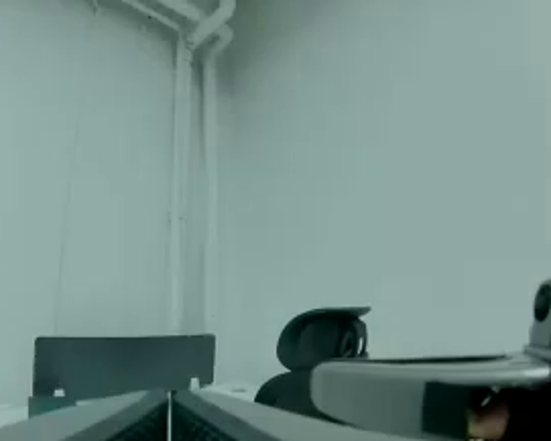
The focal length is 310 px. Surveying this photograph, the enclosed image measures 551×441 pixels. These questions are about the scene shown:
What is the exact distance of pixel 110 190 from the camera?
123.9 cm

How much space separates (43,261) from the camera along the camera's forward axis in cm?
94.1

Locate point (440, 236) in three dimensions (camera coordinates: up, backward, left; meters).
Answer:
(-0.050, -1.095, -0.580)

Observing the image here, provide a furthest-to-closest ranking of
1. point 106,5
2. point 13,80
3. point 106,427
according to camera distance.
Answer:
point 106,5, point 13,80, point 106,427

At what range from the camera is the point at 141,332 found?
121.4cm

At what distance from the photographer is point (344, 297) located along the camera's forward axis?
125.9cm

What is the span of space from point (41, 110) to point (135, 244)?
752 mm

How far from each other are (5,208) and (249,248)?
1.157 meters

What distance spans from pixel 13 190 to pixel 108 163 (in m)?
0.455

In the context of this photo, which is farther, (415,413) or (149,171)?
(149,171)

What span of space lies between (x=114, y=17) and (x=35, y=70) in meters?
0.674

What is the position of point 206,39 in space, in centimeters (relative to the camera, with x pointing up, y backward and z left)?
(117.0, -180.7, 37.7)

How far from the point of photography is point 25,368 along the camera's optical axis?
79.2 cm

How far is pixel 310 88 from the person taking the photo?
155.3cm

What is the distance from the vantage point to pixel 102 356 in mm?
949

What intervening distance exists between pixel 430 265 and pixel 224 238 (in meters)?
0.970

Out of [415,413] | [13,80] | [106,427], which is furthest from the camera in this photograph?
[13,80]

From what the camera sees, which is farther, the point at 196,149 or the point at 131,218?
the point at 196,149

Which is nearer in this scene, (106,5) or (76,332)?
(76,332)

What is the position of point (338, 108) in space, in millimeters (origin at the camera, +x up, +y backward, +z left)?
(508, -1436, -302)

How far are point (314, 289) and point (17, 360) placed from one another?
1236mm

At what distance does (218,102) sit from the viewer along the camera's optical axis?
1868 millimetres

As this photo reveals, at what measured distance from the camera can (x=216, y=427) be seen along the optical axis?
0.242ft
